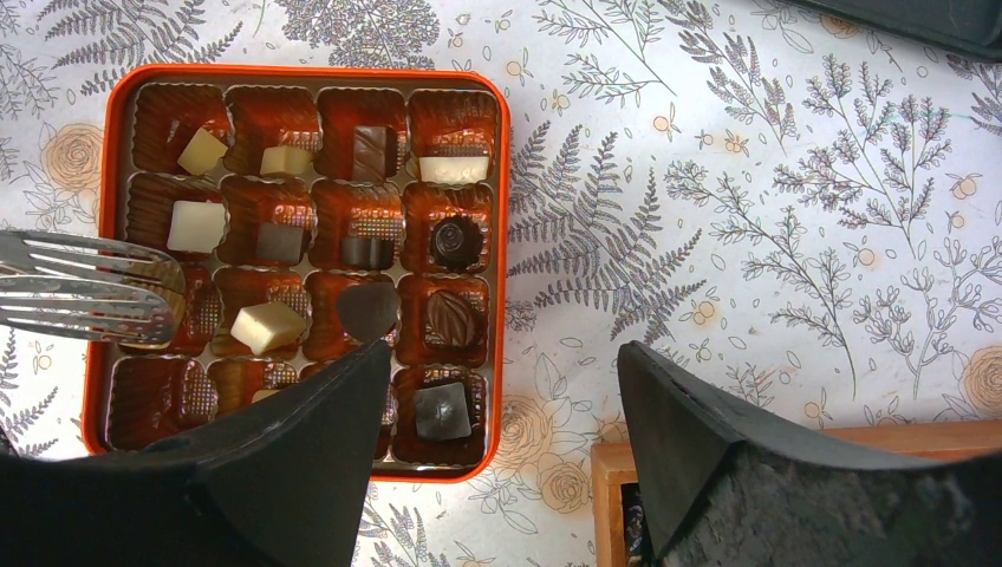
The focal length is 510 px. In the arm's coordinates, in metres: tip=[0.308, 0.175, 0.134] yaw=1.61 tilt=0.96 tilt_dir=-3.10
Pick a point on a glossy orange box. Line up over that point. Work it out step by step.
Glossy orange box: at (157, 392)
Spot straight below the gripper: (507, 345)
Gap right in the picture ≈ -0.174 m
Gap up in the picture ≈ -0.024 m
Picture right, in the arm's axes = (cos(yaw), sin(yaw)) = (cos(1.61), sin(1.61)) = (-0.039, 0.999)
Picture up, in the arm's axes = (-sin(yaw), cos(yaw)) = (-0.999, -0.039)
Move = gap right × picture right + gap up × picture up = -0.174 × (-0.039, 0.999) + (-0.024) × (-0.999, -0.039) = (0.031, -0.173) m
Goal = tip + move = (0.308, 0.175) + (0.031, -0.173) = (0.339, 0.002) m
Distance to move = √(0.031² + (-0.173)²) = 0.176 m
Already lined up (within 0.02 m)? 0.176 ≥ 0.02, so no
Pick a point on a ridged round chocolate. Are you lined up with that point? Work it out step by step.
Ridged round chocolate: at (457, 239)
Spot straight below the gripper: (507, 345)
Gap right in the picture ≈ -0.026 m
Gap up in the picture ≈ 0.053 m
Picture right, in the arm's axes = (cos(yaw), sin(yaw)) = (cos(1.61), sin(1.61)) = (-0.039, 0.999)
Picture up, in the arm's axes = (-sin(yaw), cos(yaw)) = (-0.999, -0.039)
Move = gap right × picture right + gap up × picture up = -0.026 × (-0.039, 0.999) + 0.053 × (-0.999, -0.039) = (-0.052, -0.028) m
Goal = tip + move = (0.308, 0.175) + (-0.052, -0.028) = (0.256, 0.147) m
Distance to move = √((-0.052)² + (-0.028)²) = 0.059 m
Lined up (within 0.02 m)? 0.059 ≥ 0.02, so no
